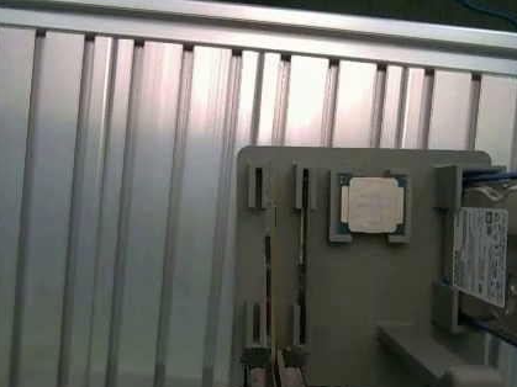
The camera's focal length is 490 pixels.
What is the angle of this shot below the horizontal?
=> 87 degrees
